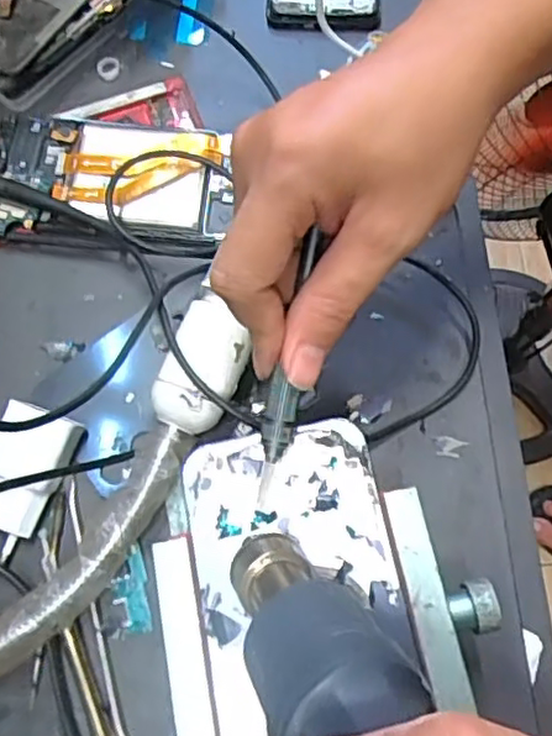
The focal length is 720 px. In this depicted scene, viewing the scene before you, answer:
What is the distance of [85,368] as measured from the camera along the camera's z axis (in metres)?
0.385

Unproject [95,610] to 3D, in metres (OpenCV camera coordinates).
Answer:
(-0.083, 0.110, 0.346)

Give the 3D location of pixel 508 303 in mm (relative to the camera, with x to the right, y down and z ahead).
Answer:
(381, -107, 1171)

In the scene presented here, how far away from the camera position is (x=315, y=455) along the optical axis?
11.95 inches

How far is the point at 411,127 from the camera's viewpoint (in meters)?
0.241

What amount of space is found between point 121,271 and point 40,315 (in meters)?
0.050

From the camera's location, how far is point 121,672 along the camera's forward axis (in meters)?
0.342

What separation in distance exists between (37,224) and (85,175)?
3.8 cm

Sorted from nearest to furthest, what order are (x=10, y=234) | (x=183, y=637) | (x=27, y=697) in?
(x=183, y=637)
(x=27, y=697)
(x=10, y=234)

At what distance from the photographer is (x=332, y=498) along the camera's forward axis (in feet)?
0.980

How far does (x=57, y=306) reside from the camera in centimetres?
39.9

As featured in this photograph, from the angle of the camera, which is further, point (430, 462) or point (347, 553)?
point (430, 462)

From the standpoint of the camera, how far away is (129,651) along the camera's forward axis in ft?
1.132

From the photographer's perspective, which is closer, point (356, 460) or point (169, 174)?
point (356, 460)

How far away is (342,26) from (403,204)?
25.2 cm

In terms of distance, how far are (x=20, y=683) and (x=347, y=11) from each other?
1.361ft

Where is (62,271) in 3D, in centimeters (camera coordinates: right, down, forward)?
(-11.9, -5.4, 40.3)

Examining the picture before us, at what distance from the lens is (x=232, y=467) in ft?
0.986

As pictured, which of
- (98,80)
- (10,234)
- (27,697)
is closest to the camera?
(27,697)

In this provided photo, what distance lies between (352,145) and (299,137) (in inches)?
0.71

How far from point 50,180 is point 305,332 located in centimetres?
20.8

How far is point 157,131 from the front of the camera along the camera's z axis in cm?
41.1

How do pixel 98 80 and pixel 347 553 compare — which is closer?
pixel 347 553
